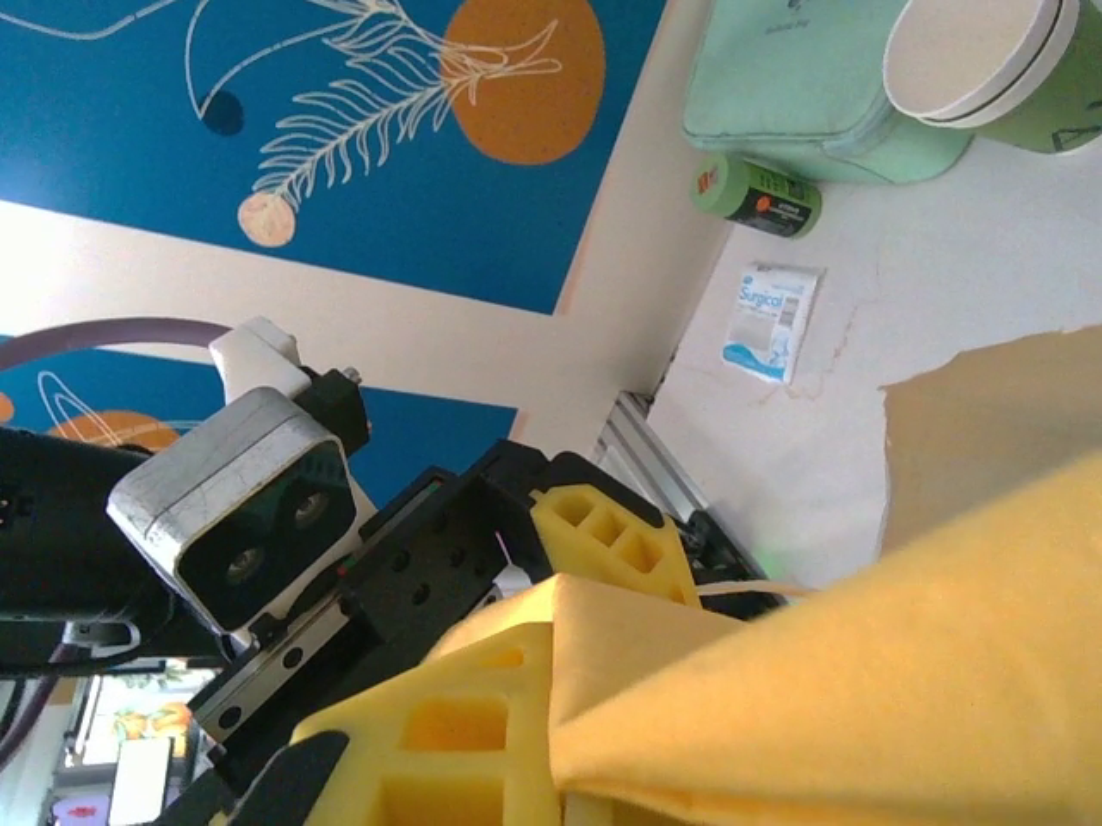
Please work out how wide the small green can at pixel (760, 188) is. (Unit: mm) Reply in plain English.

The small green can at pixel (760, 188) is roughly 47 millimetres across.

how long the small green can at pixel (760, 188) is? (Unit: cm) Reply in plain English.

The maximum extent of the small green can at pixel (760, 188) is roughly 12 centimetres.

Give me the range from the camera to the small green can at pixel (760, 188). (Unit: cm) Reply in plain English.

The range from the camera to the small green can at pixel (760, 188) is 56 centimetres.

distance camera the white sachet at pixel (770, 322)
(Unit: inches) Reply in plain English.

Relative to the camera, the white sachet at pixel (770, 322) sits at a depth of 25 inches.

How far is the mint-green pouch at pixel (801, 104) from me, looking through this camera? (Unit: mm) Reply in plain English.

The camera sees the mint-green pouch at pixel (801, 104) at a depth of 502 millimetres.

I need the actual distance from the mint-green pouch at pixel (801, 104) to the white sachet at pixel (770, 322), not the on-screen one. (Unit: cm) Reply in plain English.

The white sachet at pixel (770, 322) lies at a distance from the mint-green pouch at pixel (801, 104) of about 19 centimetres.

